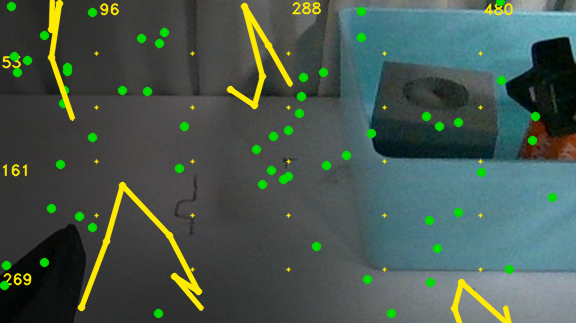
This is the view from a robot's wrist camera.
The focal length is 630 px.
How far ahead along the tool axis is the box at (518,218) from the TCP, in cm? 23.7 centimeters.
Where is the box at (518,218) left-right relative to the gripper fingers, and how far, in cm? 15.5 centimeters right.
